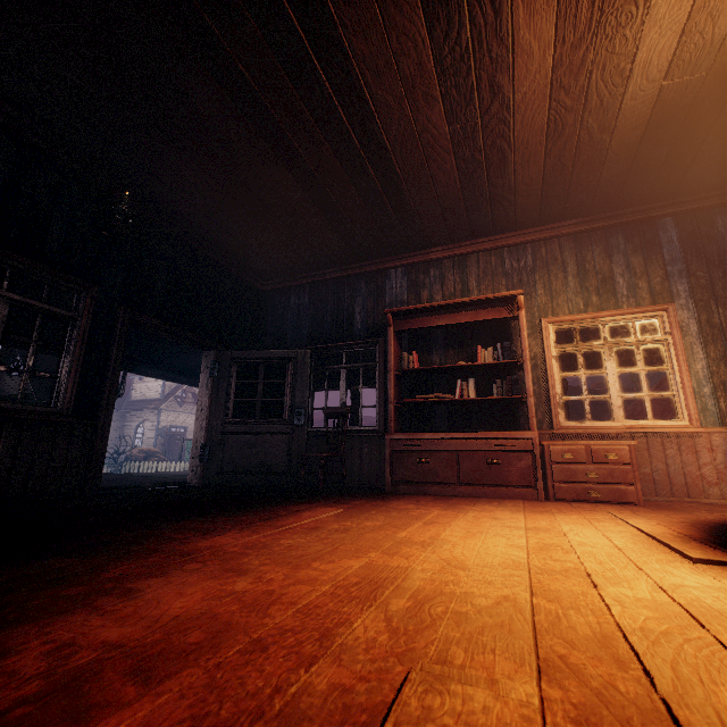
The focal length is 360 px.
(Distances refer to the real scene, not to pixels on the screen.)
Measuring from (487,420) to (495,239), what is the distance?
2.90 m

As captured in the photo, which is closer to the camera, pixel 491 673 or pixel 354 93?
pixel 491 673

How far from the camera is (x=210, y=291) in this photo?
6.27m

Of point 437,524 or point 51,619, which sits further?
point 437,524

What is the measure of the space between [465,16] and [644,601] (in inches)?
158

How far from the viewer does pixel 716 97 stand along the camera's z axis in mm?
3580

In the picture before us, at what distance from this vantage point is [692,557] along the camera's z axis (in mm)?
1755

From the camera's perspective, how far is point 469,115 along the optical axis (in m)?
3.80

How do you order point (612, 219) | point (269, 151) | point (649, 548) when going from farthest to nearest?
1. point (612, 219)
2. point (269, 151)
3. point (649, 548)

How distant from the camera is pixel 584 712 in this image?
0.72 metres

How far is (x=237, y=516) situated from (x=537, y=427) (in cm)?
407

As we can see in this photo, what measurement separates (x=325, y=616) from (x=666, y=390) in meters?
20.1

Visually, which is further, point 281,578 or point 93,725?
point 281,578

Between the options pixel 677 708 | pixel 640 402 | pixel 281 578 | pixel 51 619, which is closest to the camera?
pixel 677 708

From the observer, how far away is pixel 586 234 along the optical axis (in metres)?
5.41

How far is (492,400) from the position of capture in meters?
4.98

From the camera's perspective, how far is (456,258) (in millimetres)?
6125

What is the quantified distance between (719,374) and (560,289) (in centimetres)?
211

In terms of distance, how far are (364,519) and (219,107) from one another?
4.24m

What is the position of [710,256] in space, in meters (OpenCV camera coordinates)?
(4.54, -1.41, 4.76)

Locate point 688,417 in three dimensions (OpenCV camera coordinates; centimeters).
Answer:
(394, 65, 441)

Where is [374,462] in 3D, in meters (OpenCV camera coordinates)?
(0.17, 1.59, 5.80)

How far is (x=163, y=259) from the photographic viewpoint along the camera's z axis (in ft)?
17.8
